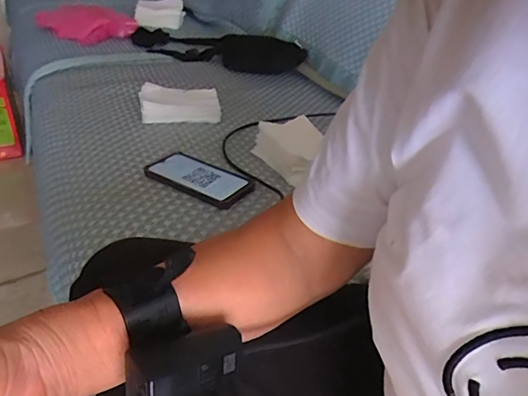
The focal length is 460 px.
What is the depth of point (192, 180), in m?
0.673
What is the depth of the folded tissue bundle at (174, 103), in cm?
89.4
